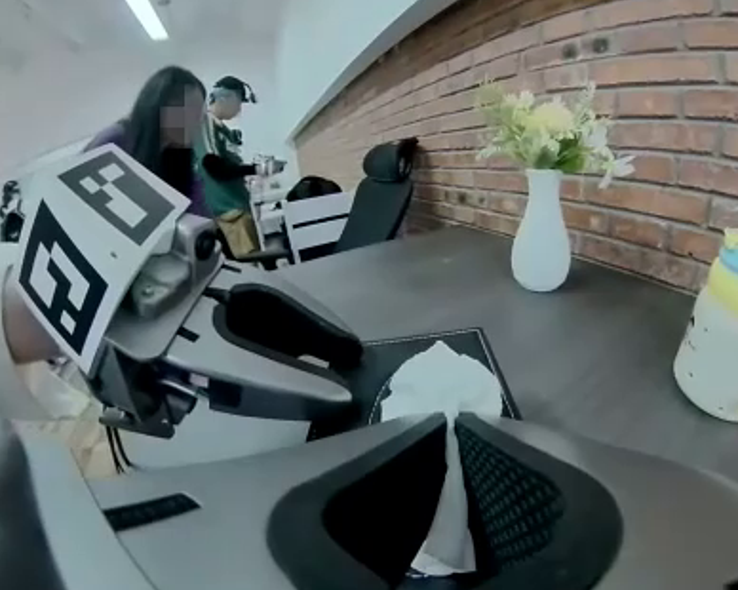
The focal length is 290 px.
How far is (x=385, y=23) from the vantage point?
0.743 meters

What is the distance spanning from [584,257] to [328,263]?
2.056 ft

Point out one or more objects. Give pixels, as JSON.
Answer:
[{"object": "white tissue", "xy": [438, 383]}]

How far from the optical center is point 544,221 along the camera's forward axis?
1.249 ft

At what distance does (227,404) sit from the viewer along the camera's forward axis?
0.495 feet

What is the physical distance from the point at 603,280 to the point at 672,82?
14.88 inches

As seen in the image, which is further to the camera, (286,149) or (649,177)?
(286,149)

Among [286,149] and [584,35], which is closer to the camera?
[584,35]

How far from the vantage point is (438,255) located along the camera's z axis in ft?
2.188

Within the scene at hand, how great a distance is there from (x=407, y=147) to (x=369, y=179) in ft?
1.034

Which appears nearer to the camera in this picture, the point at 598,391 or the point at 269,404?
the point at 269,404

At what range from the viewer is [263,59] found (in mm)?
3521

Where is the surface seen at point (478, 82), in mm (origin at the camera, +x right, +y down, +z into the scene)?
(264, -585, 625)

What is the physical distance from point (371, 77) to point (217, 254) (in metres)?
1.461

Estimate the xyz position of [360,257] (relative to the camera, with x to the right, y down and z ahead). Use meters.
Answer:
(-0.024, -0.096, 0.760)

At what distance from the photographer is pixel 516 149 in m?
0.369

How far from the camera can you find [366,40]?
89.8 centimetres

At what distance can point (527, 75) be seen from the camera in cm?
47.4
